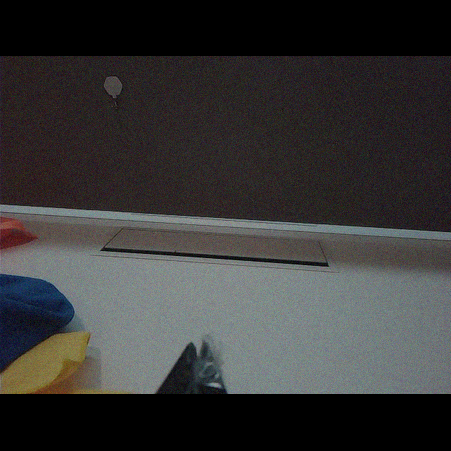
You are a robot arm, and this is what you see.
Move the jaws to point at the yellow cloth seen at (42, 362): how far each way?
Left 15.0 cm and down 15.8 cm
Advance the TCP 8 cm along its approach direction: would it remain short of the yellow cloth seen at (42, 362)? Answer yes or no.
Yes
